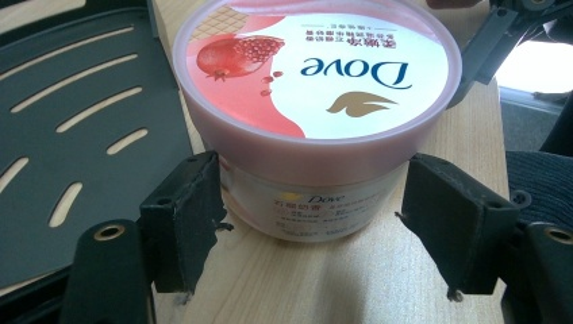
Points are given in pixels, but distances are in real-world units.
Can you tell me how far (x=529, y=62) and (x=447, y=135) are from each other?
1377 mm

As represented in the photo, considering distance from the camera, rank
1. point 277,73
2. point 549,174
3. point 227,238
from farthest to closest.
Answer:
1. point 549,174
2. point 227,238
3. point 277,73

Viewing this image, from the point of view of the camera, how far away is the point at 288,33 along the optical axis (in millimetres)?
91

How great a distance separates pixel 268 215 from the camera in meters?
0.100

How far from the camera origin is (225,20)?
9.4cm

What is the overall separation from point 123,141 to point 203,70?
0.360 feet

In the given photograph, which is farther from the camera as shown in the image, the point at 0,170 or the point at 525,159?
the point at 525,159

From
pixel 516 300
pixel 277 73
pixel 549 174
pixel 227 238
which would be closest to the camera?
pixel 516 300

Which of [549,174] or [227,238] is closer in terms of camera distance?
[227,238]

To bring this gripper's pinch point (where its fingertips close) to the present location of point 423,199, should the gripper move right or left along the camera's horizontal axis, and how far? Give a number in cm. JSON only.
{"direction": "right", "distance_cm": 3.1}

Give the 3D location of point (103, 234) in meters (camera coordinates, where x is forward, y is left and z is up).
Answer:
(0.066, 0.041, -0.016)

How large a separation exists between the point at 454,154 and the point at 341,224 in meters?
0.102

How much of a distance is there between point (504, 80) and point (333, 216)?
4.585 feet

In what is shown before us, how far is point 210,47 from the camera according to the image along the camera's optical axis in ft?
0.286

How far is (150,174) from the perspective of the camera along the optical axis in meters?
0.153

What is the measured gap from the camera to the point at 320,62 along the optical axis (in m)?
0.084

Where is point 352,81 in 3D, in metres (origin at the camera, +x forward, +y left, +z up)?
(0.080, -0.018, 0.022)

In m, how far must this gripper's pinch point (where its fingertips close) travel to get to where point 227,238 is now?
0.051

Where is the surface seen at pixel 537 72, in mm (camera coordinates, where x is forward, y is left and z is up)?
(1140, -981, 354)

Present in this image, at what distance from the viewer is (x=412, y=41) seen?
8.9cm

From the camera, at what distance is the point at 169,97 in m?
0.187

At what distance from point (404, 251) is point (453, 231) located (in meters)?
0.064

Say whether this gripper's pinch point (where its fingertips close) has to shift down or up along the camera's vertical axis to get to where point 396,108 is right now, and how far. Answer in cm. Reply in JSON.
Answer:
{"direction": "up", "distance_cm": 2.1}

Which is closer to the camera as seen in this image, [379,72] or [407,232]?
[379,72]

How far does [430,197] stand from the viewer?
0.083m

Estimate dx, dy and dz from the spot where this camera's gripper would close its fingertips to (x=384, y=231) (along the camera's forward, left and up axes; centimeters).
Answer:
(2.4, -3.6, -2.5)
